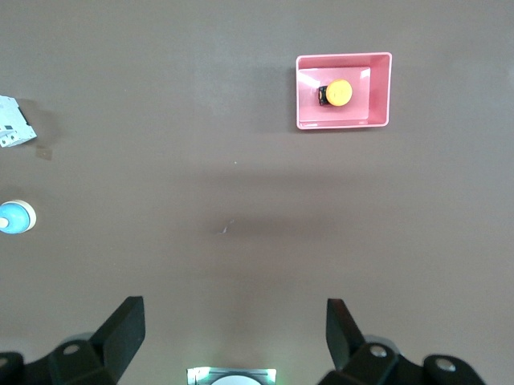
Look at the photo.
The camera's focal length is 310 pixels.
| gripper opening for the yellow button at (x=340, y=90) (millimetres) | 38 |
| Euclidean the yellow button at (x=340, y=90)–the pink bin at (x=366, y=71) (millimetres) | 110 |
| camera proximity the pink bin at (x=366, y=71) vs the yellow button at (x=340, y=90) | yellow button |
